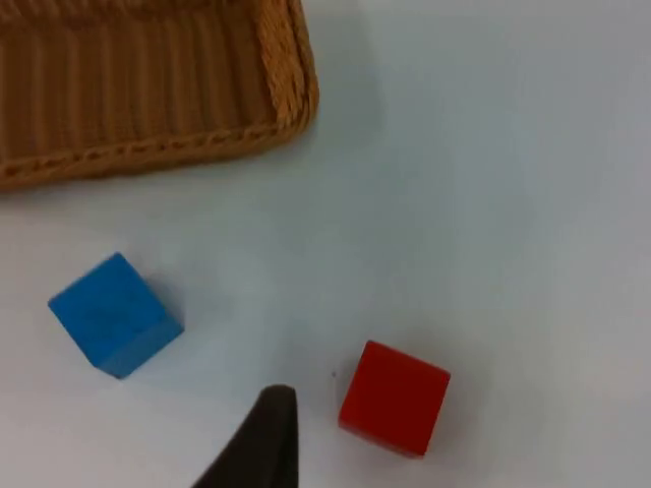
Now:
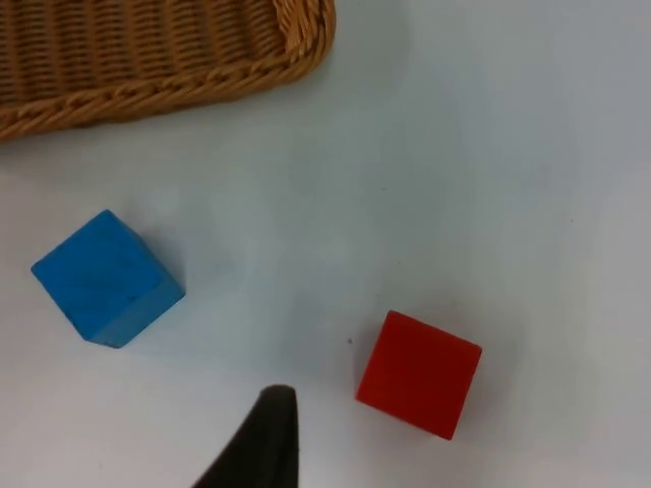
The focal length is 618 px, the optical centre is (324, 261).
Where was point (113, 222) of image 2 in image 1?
[123, 263]
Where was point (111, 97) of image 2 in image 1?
[123, 151]
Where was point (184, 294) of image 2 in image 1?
[183, 330]
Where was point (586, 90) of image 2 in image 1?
[539, 154]
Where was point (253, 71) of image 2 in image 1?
[247, 134]
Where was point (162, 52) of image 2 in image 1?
[169, 118]
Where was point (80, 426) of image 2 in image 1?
[84, 451]
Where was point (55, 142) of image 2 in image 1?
[70, 195]
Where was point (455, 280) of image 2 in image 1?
[427, 317]
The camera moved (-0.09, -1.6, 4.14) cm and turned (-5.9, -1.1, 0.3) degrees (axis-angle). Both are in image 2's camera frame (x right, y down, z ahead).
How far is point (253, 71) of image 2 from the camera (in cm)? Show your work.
Same point in image 1: (247, 134)
Lens distortion: small
Corrected for the turn = (247, 134) rotated by (5.9, 1.1, -0.3) degrees = (256, 67)
Parallax in y = 67 - 71 = -4 px, too small to triangulate
Estimated depth ~ 32.2 cm
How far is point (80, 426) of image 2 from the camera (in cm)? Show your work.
Same point in image 1: (84, 451)
Lens distortion: small
Corrected for the turn = (84, 451) rotated by (5.9, 1.1, -0.3) degrees = (104, 383)
Parallax in y = 383 - 426 = -43 px
Pixels from centre = 383 - 261 = 122 px
Depth = (focal length * move down - pixels from centre * move ahead) / parallax = (618 * (-1.6) - 122 * 4.14) / (-43) = (-988.8 - 505.08) / (-43) = -1493.88 / (-43) = 34.7 cm
